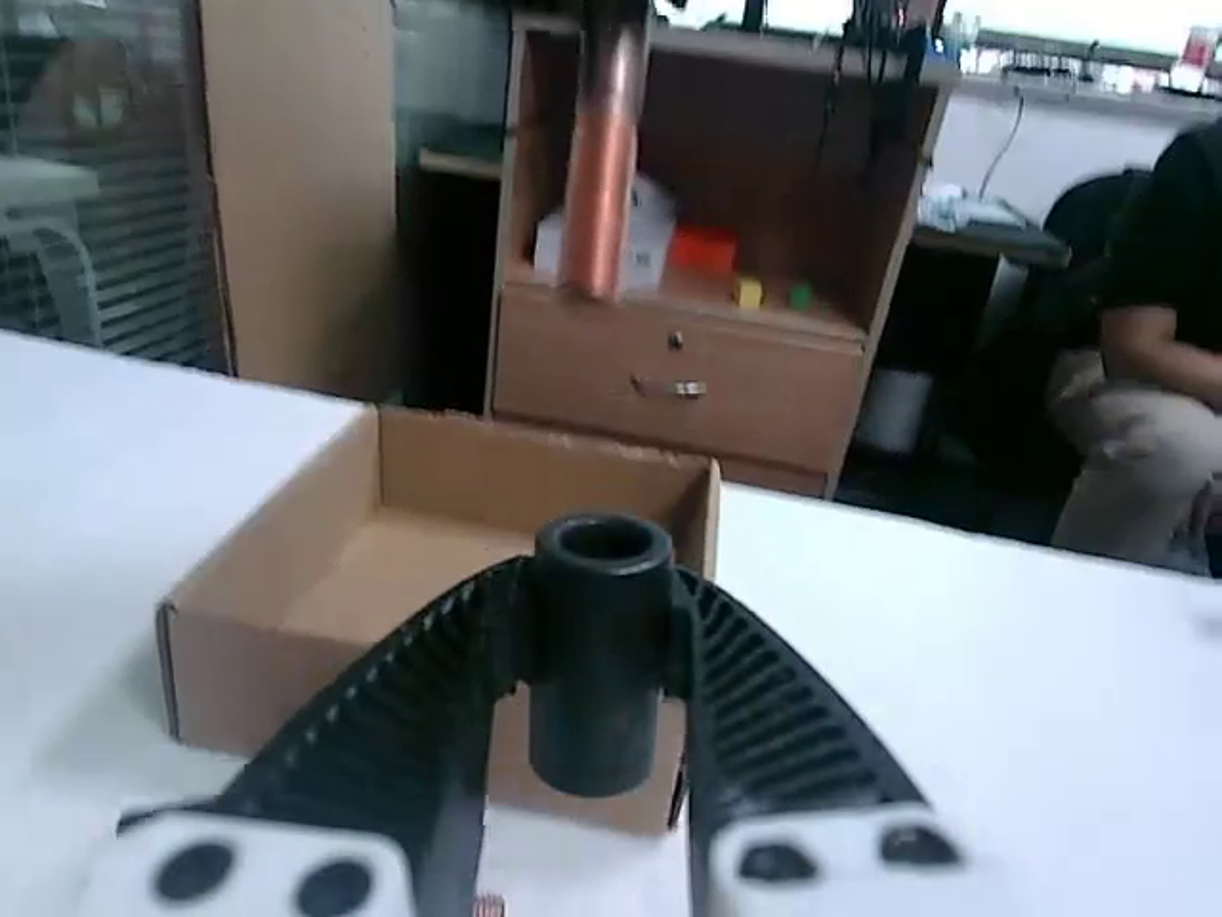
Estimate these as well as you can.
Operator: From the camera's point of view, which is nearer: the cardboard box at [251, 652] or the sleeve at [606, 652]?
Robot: the sleeve
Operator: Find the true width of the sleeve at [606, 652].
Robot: 2.0cm
